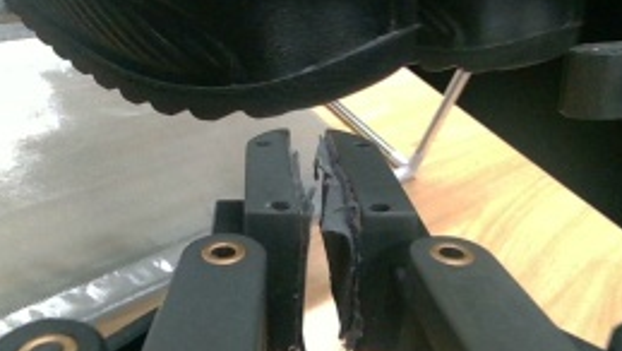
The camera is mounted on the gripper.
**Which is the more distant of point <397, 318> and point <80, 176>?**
point <80, 176>

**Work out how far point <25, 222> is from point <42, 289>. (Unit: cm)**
5.4 cm

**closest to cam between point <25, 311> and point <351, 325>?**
point <351, 325>

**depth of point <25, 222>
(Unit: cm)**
32.1 cm

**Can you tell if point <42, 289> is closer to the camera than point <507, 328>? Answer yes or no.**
no

